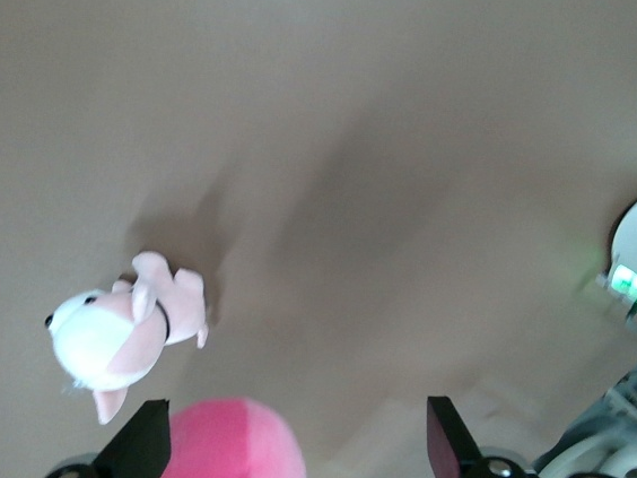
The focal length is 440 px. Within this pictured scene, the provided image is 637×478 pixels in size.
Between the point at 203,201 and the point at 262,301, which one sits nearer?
the point at 203,201

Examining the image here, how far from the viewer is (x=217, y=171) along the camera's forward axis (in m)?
0.54

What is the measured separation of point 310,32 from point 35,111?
318 millimetres

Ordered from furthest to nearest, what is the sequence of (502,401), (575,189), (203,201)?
1. (502,401)
2. (575,189)
3. (203,201)

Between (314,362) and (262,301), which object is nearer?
(262,301)

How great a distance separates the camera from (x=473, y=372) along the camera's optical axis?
0.71m

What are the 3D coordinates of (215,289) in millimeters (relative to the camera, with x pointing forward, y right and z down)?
(603, -142, 70)

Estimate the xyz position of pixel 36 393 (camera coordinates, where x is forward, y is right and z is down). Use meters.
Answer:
(0.648, -0.419, 0.230)

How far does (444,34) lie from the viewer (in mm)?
494

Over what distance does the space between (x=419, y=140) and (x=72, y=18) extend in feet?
1.33

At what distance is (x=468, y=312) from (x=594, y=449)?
0.36m

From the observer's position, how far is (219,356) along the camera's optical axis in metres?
0.65

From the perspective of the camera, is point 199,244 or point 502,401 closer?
point 199,244

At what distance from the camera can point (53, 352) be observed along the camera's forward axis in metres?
0.62

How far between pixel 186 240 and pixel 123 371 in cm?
18.6

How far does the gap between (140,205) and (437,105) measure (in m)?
0.38

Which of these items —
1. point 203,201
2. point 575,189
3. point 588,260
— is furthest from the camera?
point 588,260

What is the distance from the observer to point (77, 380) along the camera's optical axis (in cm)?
44.4

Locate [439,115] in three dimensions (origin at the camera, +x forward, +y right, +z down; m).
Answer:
(0.532, 0.148, -0.150)

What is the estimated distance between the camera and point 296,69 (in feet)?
1.63

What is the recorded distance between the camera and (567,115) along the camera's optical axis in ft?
1.79

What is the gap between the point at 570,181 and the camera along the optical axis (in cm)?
58.3

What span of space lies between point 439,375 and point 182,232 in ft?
1.51
